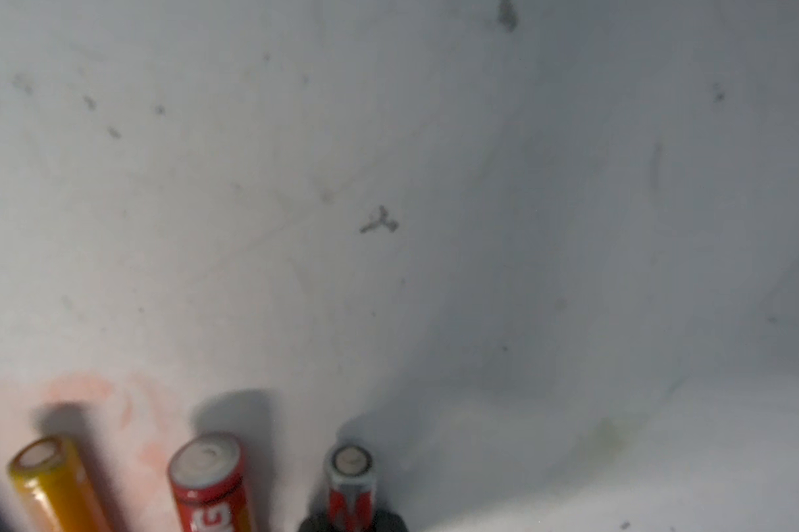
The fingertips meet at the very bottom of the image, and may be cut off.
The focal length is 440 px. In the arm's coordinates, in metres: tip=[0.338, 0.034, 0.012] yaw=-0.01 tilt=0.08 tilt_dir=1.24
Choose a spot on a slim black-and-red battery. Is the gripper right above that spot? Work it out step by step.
Slim black-and-red battery: pixel (348, 487)
Spot straight below the gripper: (340, 530)
Offset right in the image ≈ 0.001 m
Offset up in the image ≈ 0.019 m
Image right, in the arm's axes = (cos(yaw), sin(yaw)) = (cos(-0.01), sin(-0.01)) = (1.000, -0.010)
Image up, in the arm's axes = (-sin(yaw), cos(yaw)) = (0.010, 1.000)
Move = offset right * image right + offset up * image up = 0.001 * (1.000, -0.010) + 0.019 * (0.010, 1.000) = (0.001, 0.019) m
Goal = tip + move = (0.338, 0.034) + (0.001, 0.019) = (0.339, 0.053) m
Distance to move = sqrt(0.001^2 + 0.019^2) = 0.019 m
Lined up (within 0.02 m)? 0.019 < 0.02, so yes
